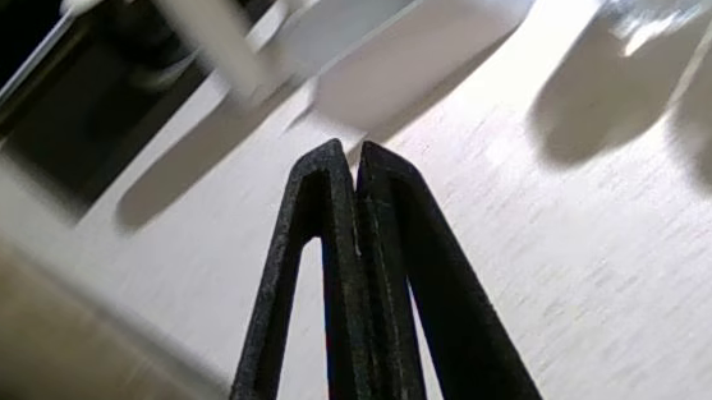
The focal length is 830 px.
From where this photo was taken, how far away is point (292, 104)?
[a] 24.1 in
[b] 39.2 in
[c] 63.9 in
Answer: [a]
what is the distance from camera to point (203, 113) minus the distance to point (646, 113)
[a] 8.9 in
[b] 16.8 in
Answer: [a]
Range to point (531, 105)?
[a] 12.2 in
[b] 19.3 in
Answer: [b]
From the camera's point of view, is point (662, 95) more than 9 in away?
[a] No
[b] Yes
Answer: [b]
